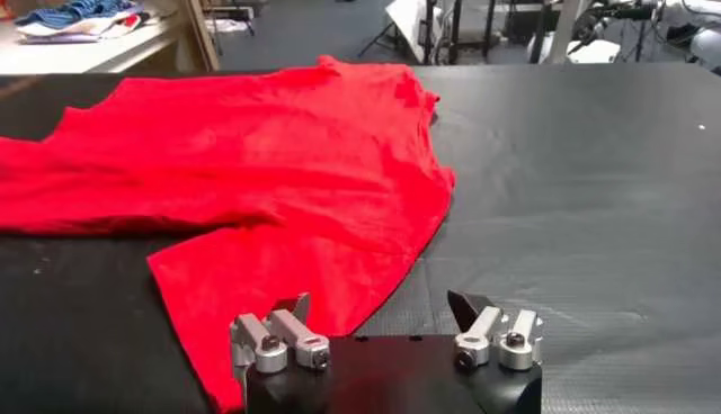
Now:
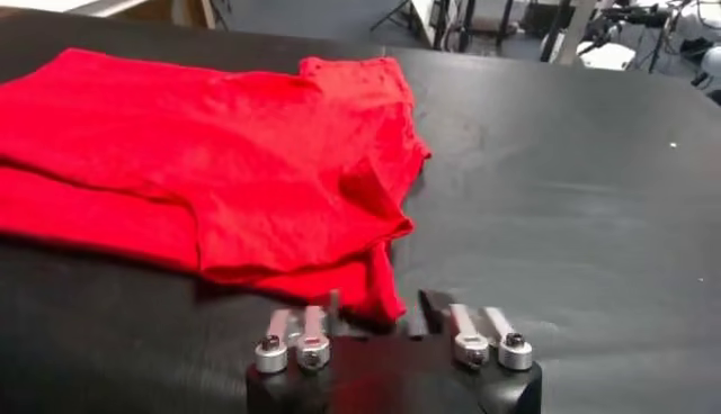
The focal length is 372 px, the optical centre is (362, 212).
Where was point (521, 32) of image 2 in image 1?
[504, 40]
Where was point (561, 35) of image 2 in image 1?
[547, 38]
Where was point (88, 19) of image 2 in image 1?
[108, 75]
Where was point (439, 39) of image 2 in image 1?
[429, 56]
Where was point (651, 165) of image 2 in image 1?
[689, 147]
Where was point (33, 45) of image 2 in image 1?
[65, 105]
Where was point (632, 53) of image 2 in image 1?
[618, 47]
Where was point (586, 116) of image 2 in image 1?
[610, 108]
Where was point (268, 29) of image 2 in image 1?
[260, 66]
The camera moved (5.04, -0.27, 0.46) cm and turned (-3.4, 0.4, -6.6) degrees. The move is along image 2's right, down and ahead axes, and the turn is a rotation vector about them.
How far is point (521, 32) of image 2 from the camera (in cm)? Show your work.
In image 1: (504, 40)
Lens distortion: small
Corrected for the turn = (504, 40) rotated by (3.4, -0.4, 6.6) degrees = (526, 31)
Disparity in x = 526 − 521 = 5 px, too small to triangulate
Depth ≈ 334.1 cm
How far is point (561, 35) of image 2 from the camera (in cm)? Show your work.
In image 1: (547, 38)
Lens distortion: small
Corrected for the turn = (547, 38) rotated by (3.4, -0.4, 6.6) degrees = (569, 34)
Disparity in x = 569 − 561 = 8 px, too small to triangulate
Depth ≈ 251.7 cm
